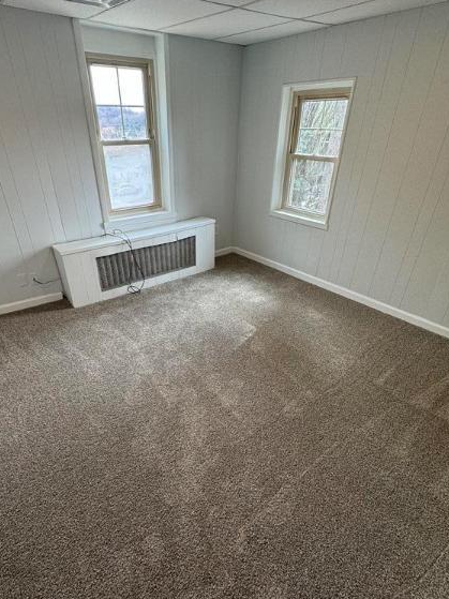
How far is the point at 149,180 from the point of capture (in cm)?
389

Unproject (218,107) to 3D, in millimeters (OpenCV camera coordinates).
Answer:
(-90, -2100, 4042)

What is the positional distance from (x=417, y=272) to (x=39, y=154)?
11.2 ft

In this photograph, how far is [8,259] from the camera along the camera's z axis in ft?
9.99

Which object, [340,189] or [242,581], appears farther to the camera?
[340,189]

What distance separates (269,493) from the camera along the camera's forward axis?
1.64 metres

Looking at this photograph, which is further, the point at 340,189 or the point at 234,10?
the point at 340,189

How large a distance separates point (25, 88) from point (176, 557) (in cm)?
340

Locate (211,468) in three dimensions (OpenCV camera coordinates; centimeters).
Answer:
(-7, 92, 175)

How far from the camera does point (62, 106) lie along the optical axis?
2992mm

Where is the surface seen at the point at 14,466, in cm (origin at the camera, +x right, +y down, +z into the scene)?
(-114, 91, 169)

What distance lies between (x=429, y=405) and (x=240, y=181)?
3.30m

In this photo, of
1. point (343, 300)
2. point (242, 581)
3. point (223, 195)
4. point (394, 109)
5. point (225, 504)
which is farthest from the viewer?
point (223, 195)

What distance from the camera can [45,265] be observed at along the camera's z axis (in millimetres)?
3265

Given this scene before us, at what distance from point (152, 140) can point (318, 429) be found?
3275mm

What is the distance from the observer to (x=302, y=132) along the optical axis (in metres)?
3.83

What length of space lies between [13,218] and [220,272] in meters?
2.22

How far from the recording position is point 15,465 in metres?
1.70

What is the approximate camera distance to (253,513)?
154 cm

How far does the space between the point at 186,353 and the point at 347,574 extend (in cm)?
175

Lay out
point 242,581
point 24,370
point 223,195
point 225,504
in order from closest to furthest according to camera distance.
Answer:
point 242,581, point 225,504, point 24,370, point 223,195

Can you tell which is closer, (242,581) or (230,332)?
(242,581)

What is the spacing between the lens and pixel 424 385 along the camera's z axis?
2454 millimetres
